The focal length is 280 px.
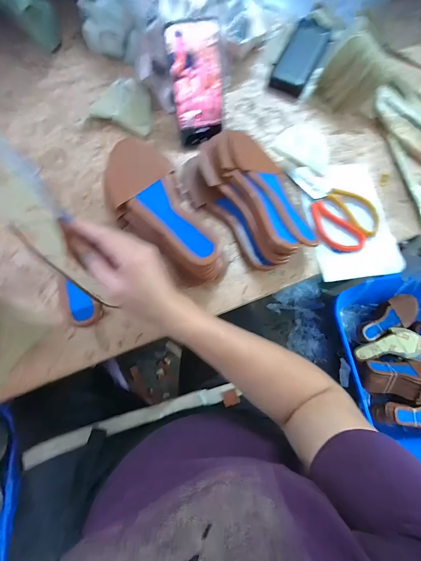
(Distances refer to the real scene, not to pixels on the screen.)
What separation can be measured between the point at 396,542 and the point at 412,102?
67.5 centimetres

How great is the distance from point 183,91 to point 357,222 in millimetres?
348

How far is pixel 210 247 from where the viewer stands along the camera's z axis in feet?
1.15

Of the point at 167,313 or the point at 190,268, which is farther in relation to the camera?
the point at 190,268

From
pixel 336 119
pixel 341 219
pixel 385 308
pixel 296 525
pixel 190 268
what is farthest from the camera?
pixel 385 308

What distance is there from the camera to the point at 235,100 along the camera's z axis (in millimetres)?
528

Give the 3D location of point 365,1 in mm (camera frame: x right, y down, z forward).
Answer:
(336, -606, 602)

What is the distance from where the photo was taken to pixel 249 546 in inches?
6.84

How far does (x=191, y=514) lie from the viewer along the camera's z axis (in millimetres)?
203

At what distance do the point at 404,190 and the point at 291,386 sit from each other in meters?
0.40

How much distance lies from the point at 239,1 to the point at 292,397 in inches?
25.40

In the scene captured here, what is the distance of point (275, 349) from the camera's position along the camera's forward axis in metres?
0.34

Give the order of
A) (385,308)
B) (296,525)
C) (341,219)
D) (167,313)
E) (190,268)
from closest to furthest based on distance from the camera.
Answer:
1. (296,525)
2. (167,313)
3. (190,268)
4. (341,219)
5. (385,308)

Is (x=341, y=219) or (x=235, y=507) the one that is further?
(x=341, y=219)

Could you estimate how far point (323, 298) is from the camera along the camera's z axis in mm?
1083

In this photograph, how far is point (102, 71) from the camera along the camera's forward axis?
1.848 feet

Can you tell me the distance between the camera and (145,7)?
40.6 cm

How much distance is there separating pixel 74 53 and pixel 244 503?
77.3cm

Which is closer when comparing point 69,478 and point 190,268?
point 190,268

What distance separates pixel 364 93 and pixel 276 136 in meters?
0.17

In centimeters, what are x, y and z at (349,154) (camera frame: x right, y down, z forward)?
(25.1, -22.7, 50.1)

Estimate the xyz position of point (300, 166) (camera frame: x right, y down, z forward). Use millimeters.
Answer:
(158, -200, 486)

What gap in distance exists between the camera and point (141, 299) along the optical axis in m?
0.30
